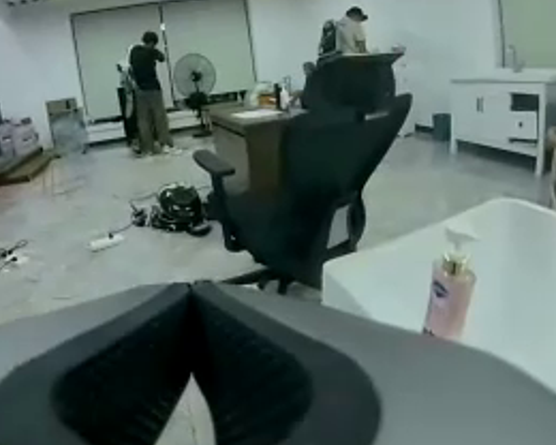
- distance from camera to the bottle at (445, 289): 0.5 m
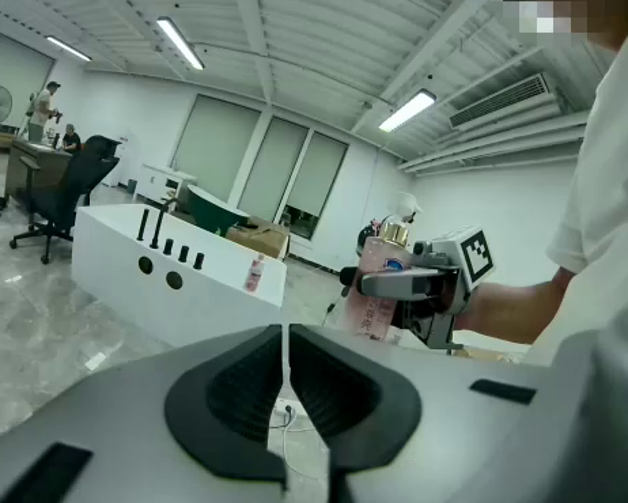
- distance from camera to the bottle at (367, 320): 0.2 m
